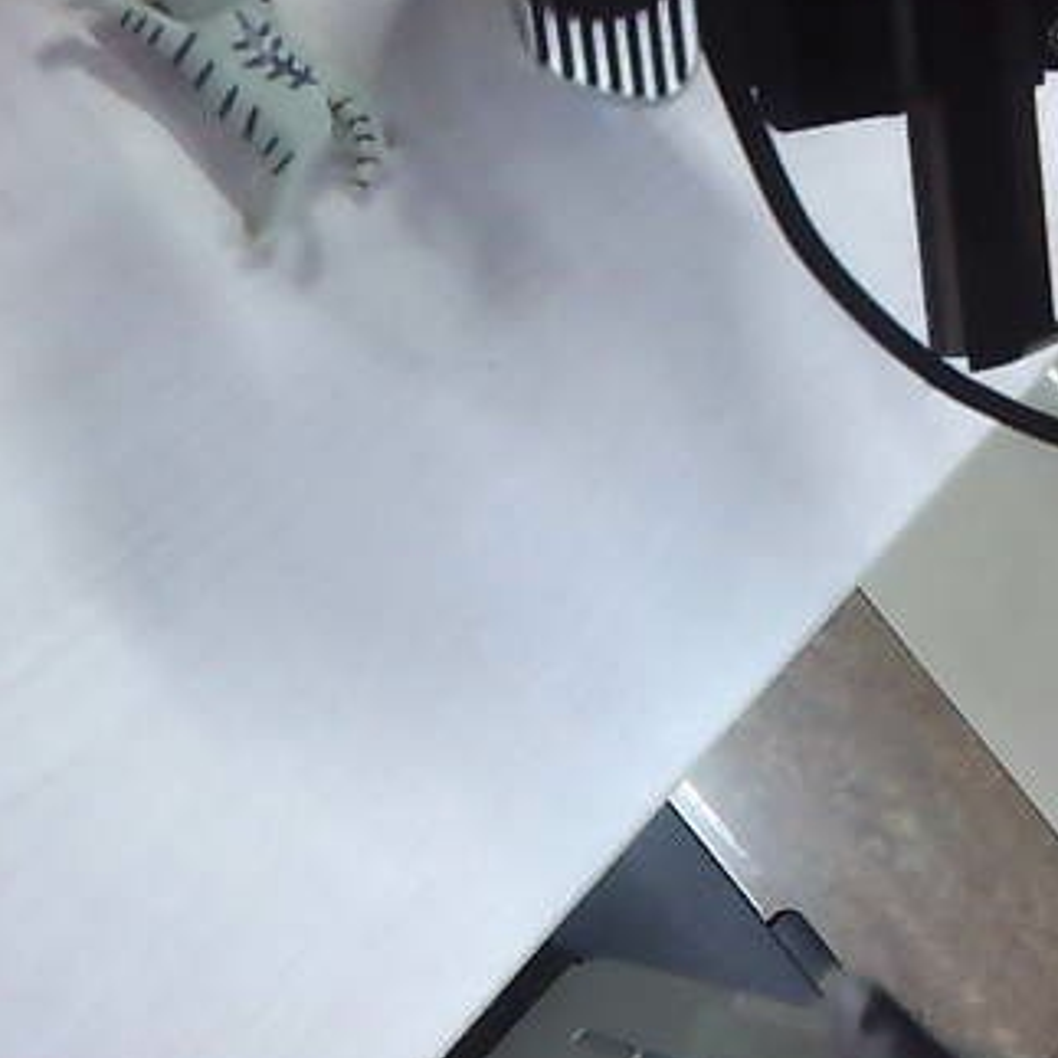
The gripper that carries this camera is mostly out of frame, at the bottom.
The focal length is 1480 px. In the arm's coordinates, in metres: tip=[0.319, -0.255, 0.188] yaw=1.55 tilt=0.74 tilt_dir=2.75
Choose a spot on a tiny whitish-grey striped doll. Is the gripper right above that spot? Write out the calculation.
Tiny whitish-grey striped doll: at (204, 11)
Where the gripper would land: (41, 845)
Offset right in the image ≈ 0.016 m
Offset up in the image ≈ 0.140 m
Image right, in the arm's axes = (cos(yaw), sin(yaw)) = (cos(1.55), sin(1.55)) = (0.021, 1.000)
Image up, in the arm's axes = (-sin(yaw), cos(yaw)) = (-1.000, 0.021)
Move = offset right × image right + offset up × image up = 0.016 × (0.021, 1.000) + 0.140 × (-1.000, 0.021) = (-0.140, 0.019) m
Goal = tip + move = (0.319, -0.255) + (-0.140, 0.019) = (0.179, -0.236) m
Distance to move = √((-0.140)² + 0.019²) = 0.141 m
Lined up (within 0.02 m)? 0.141 ≥ 0.02, so no
